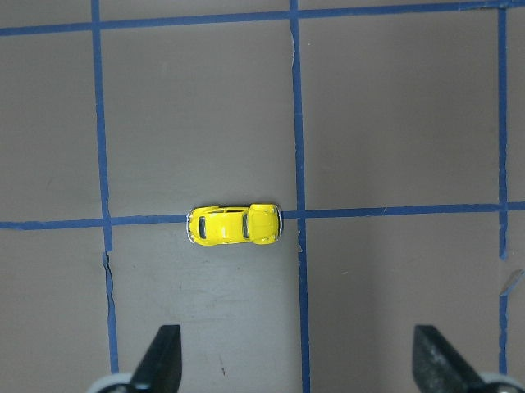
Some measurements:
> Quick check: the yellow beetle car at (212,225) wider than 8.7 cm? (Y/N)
N
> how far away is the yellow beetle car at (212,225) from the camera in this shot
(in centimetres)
about 44.0 cm
